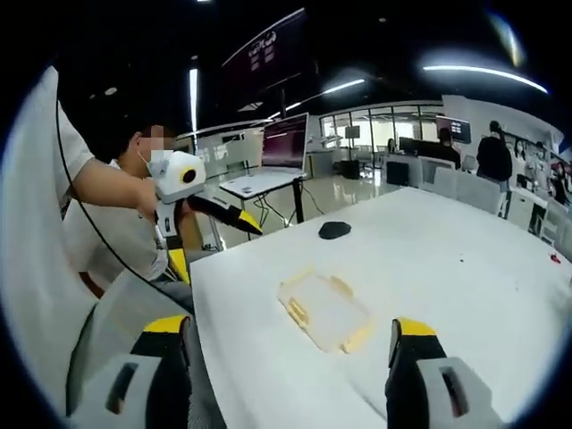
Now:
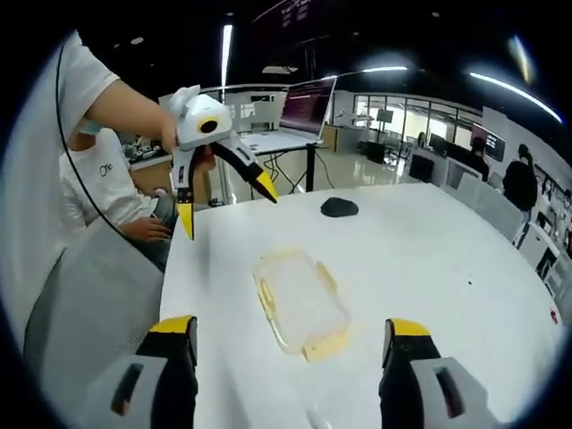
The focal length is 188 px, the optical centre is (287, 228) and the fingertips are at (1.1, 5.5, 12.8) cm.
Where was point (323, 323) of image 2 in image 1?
[349, 321]
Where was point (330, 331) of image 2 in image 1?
[356, 327]
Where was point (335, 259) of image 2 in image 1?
[345, 271]
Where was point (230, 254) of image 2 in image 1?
[251, 286]
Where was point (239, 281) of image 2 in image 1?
[268, 306]
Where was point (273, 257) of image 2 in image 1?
[292, 281]
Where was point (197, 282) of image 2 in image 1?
[227, 315]
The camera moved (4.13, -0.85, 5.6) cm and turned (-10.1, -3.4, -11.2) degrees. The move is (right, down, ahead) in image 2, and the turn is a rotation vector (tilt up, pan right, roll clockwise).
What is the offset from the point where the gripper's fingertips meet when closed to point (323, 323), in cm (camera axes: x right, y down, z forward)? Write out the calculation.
Same point in image 1: (349, 321)
Lens distortion: too large to triangulate
Depth ~ 23.6 cm
Right of the camera ~ 5.1 cm
Down from the camera ~ 13.3 cm
Offset = (right, down, depth) - fingertips = (5.1, 13.3, 23.6) - (1.1, 5.5, 12.8) = (4.0, 7.8, 10.8) cm
If I closed now, would that point be between the fingertips? no
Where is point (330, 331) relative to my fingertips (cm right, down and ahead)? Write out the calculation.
Same point in image 1: (356, 327)
Lens distortion: too large to triangulate
Depth ~ 22.4 cm
Right of the camera ~ 5.9 cm
Down from the camera ~ 14.1 cm
Offset = (right, down, depth) - fingertips = (5.9, 14.1, 22.4) - (1.1, 5.5, 12.8) = (4.8, 8.6, 9.6) cm
If I closed now, would that point be between the fingertips? no
